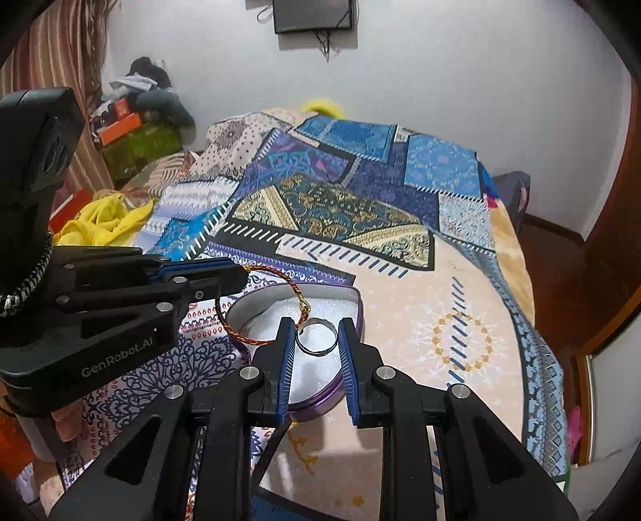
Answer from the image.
Q: Where along the depth axis is the spot at (340, 311), counting from the camera?
Options: 0.177 meters | 0.802 meters | 0.377 meters | 0.083 meters
A: 0.177 meters
Q: From where the camera stands, is the spot at (303, 222) or the spot at (285, 408) closer?
Options: the spot at (303, 222) | the spot at (285, 408)
A: the spot at (285, 408)
Q: Verify: the spot at (139, 321) has smaller depth from the camera than the spot at (279, 65).
Options: Yes | No
A: Yes
Q: How far is the spot at (279, 65) to the spot at (285, 408)?
Options: 1.483 meters | 2.650 meters
A: 1.483 meters
Q: which is deeper the spot at (261, 272) or the spot at (487, 164)
Options: the spot at (487, 164) | the spot at (261, 272)
A: the spot at (487, 164)
